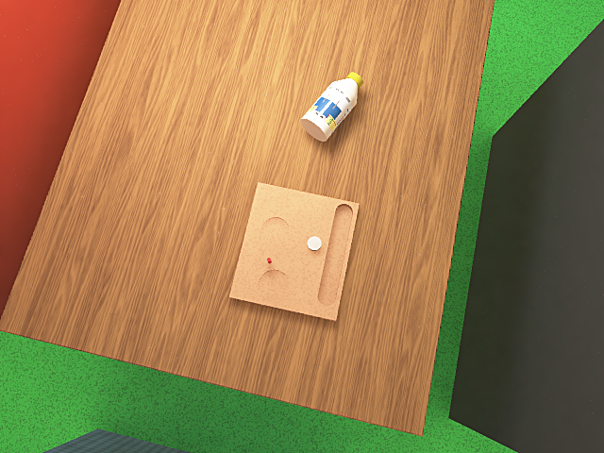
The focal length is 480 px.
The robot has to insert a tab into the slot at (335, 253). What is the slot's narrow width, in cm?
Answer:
About 3.0 centimetres.
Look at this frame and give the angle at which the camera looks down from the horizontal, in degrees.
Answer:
About 76 degrees.
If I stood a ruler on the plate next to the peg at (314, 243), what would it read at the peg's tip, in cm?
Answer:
About 0.7 centimetres.
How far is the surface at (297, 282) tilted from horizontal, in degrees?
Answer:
About 0 degrees.
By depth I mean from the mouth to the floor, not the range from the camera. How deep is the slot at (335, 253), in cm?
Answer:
About 1.2 centimetres.
